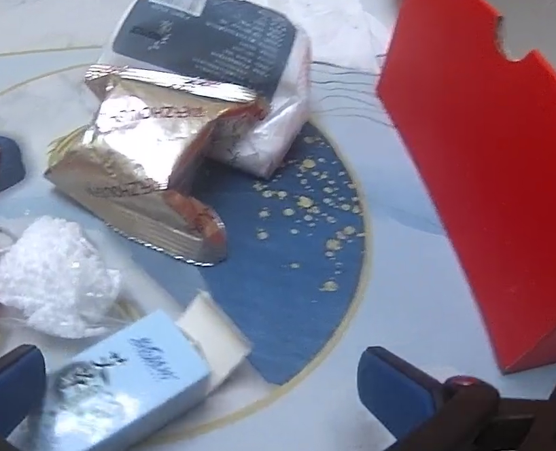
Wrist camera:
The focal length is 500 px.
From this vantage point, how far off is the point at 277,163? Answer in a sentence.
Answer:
Its depth is about 25.8 centimeters.
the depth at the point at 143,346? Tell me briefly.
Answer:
15.8 centimeters.
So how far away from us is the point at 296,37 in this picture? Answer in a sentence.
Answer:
The camera is 25.3 centimeters from the point at 296,37.
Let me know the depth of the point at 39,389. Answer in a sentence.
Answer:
That's 11.9 centimeters.
